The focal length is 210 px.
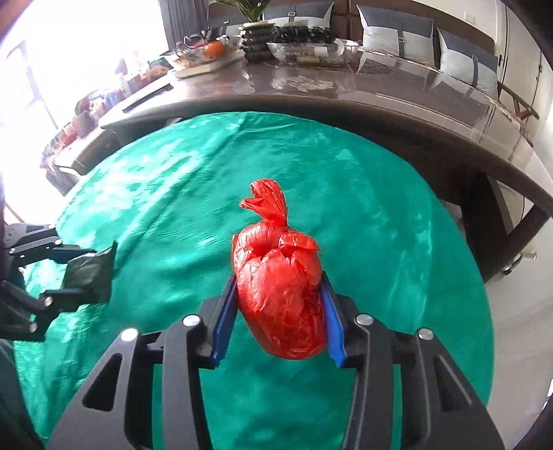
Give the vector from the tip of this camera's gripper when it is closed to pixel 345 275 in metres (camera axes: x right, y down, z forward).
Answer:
(0.048, -0.004, 0.015)

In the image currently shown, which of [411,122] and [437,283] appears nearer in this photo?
[437,283]

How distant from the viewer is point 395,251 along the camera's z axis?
0.490ft

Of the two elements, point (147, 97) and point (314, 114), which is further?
point (147, 97)

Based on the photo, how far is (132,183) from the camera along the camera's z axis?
0.236 meters

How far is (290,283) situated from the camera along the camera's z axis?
95 mm

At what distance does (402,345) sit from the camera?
0.204 ft

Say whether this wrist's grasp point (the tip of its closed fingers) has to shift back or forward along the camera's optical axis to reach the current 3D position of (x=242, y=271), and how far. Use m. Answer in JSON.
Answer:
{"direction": "back", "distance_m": 0.020}

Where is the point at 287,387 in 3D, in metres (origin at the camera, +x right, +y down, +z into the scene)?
(0.007, 0.097, 0.104)

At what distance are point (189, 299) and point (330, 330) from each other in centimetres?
10.9

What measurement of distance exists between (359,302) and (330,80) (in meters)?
0.369

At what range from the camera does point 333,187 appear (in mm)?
193

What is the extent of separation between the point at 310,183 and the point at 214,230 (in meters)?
0.100

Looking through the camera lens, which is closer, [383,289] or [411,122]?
[383,289]

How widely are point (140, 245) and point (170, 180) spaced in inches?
3.50

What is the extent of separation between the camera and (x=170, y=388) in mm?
40

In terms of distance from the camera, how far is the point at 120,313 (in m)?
0.137

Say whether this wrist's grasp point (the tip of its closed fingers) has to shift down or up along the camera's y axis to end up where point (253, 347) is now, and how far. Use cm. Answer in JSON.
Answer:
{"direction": "down", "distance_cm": 3.9}

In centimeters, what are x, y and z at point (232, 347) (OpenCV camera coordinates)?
(-2.8, 7.7, 12.2)

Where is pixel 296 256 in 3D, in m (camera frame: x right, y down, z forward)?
(0.010, 0.013, 0.106)

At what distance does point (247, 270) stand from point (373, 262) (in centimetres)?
9.7

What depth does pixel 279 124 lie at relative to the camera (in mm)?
261

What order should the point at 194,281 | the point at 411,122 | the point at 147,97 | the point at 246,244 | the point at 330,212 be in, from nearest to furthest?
the point at 246,244
the point at 194,281
the point at 330,212
the point at 411,122
the point at 147,97

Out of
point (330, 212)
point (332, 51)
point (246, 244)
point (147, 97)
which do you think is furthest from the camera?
point (147, 97)

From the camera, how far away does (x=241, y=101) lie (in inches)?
11.40

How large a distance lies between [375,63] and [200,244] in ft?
2.164

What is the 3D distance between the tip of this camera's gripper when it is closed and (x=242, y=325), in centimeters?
3.6
